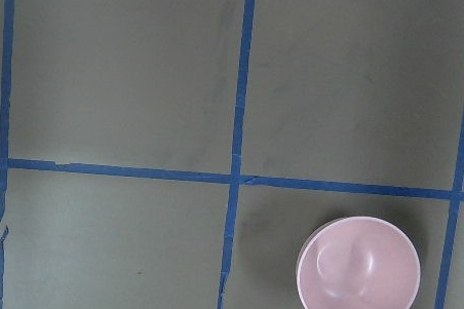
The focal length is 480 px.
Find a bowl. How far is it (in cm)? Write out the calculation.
Position in the image: (358, 263)
Edge pixels: (297, 276), (419, 276)
Apparent size = 419 − 297 = 122 px
Actual size ≈ 12.0 cm
Distance from the camera = focal length × actual size ÷ apparent size = 480 × 12.0 ÷ 122 = 47.2 cm
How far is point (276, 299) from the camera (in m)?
0.52
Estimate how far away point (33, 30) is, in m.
0.48
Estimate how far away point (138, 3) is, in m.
0.48
